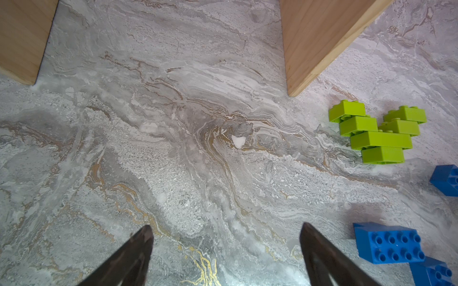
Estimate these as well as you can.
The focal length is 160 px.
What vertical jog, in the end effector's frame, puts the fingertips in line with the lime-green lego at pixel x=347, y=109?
2.2 cm up
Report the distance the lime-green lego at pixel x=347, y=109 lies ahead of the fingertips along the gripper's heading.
15.9 cm
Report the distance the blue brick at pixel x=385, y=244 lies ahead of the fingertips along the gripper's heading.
5.1 cm
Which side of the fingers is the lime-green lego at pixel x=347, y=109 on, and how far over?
17.0 cm right
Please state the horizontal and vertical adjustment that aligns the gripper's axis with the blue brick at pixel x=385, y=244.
18.2 cm right and 9.5 cm down
